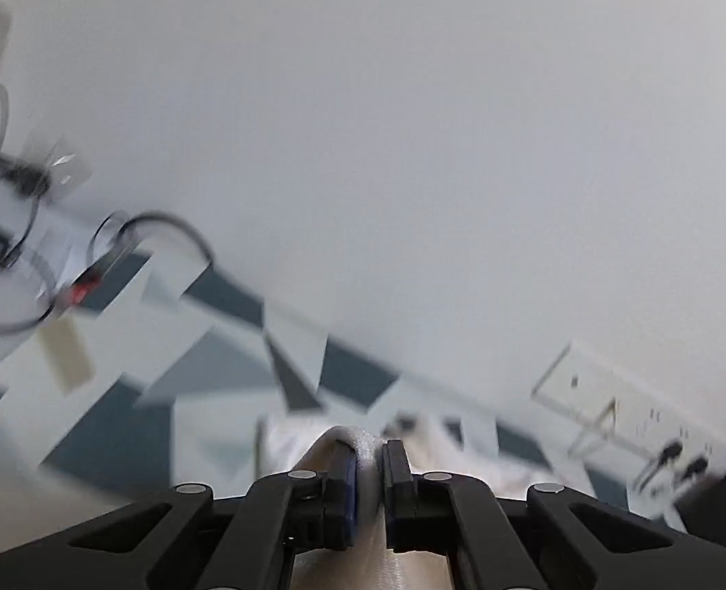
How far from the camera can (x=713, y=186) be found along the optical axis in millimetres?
555

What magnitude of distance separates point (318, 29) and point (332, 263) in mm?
288

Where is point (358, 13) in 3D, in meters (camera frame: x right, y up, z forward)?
(-0.005, 0.321, 0.523)

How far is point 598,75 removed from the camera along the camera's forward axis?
52.4 centimetres

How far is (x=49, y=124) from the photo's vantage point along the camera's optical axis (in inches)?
22.78

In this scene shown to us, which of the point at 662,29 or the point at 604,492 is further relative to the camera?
the point at 604,492

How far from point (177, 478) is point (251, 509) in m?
0.331

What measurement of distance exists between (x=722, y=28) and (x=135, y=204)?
2.632ft

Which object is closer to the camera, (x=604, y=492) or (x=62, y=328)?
(x=62, y=328)

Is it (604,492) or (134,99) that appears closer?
(134,99)

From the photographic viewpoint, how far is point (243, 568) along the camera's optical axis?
0.066 m

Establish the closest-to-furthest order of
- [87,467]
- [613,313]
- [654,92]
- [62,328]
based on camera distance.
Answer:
[87,467] → [62,328] → [654,92] → [613,313]

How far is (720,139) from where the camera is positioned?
53.1 centimetres

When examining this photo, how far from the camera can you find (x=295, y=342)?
0.621 m

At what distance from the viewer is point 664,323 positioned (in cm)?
63.6

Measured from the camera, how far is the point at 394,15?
0.522 metres

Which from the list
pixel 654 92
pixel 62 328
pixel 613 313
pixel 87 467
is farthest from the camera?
pixel 613 313

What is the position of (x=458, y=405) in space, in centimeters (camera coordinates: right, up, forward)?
(13.1, -15.0, 68.8)

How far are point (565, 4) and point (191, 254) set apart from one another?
21.88 inches

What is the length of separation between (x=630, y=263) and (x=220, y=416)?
1.739 ft

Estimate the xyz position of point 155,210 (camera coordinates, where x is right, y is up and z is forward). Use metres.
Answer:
(-0.270, 0.113, 0.627)

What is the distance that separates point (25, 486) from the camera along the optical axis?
0.949ft

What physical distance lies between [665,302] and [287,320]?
1.691 ft
